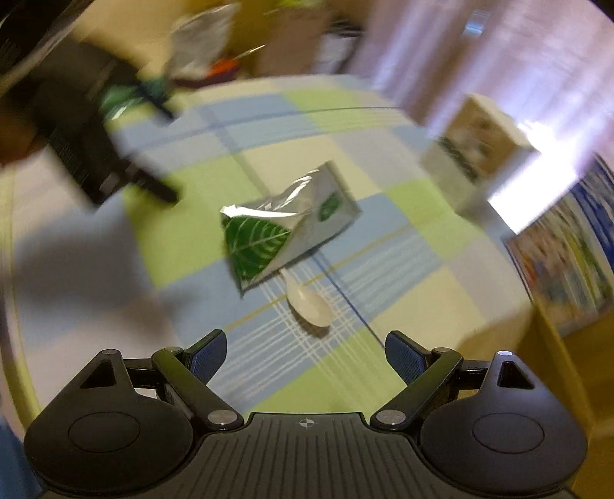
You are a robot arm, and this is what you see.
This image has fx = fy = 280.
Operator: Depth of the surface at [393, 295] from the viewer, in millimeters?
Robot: Approx. 319 mm.
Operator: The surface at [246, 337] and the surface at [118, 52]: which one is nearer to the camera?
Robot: The surface at [118, 52].
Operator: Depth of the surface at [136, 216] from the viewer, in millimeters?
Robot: Approx. 272 mm.
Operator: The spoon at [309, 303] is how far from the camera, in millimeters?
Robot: Approx. 284 mm.
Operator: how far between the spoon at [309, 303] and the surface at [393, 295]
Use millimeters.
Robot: Approx. 102 mm.
